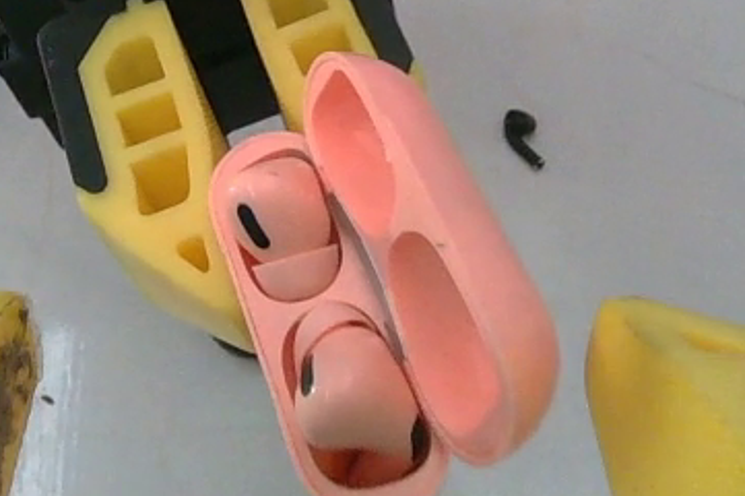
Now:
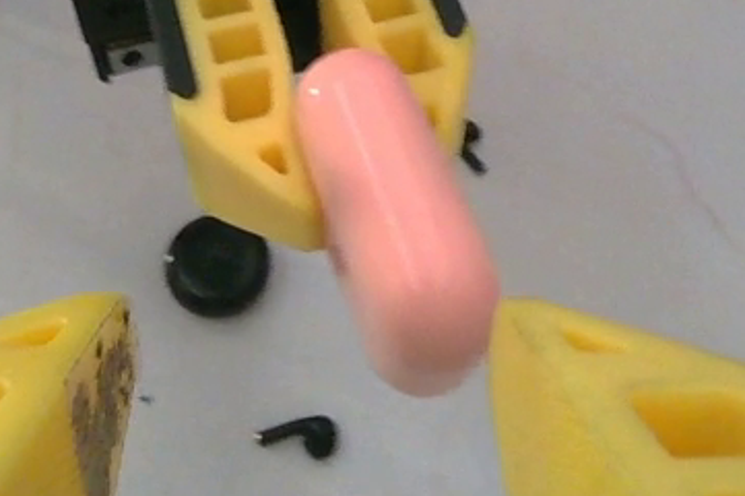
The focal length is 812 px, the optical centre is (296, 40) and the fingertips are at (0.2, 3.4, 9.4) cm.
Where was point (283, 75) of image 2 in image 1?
[202, 152]
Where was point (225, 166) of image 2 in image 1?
[144, 266]
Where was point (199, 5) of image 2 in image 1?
[106, 80]
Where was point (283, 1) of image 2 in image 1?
[214, 55]
